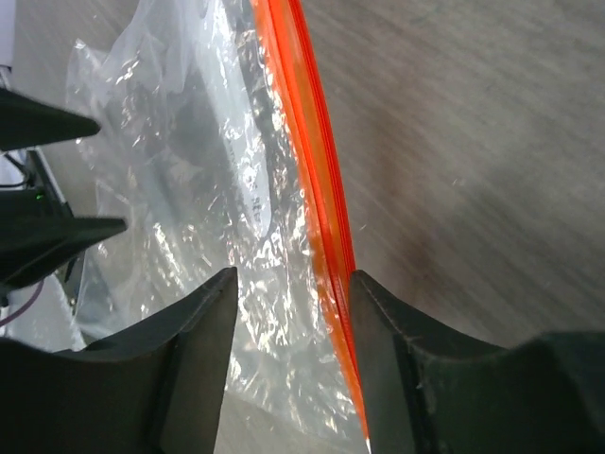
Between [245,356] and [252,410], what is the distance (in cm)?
3.7

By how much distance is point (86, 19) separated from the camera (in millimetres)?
359

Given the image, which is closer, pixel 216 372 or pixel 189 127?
pixel 216 372

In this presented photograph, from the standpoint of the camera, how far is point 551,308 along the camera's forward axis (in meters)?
0.13

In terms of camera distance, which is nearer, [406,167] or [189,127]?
[406,167]

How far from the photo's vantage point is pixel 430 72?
0.14 meters

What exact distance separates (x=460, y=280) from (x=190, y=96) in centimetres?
20.9

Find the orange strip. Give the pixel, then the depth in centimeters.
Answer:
(307, 142), 14.1 centimeters

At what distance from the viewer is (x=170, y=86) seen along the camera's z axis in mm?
272

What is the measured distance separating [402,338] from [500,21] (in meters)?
0.12

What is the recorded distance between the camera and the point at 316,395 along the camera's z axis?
20.6cm

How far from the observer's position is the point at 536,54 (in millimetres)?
122

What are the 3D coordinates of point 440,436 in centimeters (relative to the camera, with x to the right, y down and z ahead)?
(2.4, 3.4, 6.1)

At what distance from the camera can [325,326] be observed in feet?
0.64

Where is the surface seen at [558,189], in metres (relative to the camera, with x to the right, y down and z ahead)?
(0.086, -0.014, 0.122)

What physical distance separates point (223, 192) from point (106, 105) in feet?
0.64

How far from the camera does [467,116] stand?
13.8cm

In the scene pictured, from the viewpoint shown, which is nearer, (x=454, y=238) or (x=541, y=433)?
(x=541, y=433)
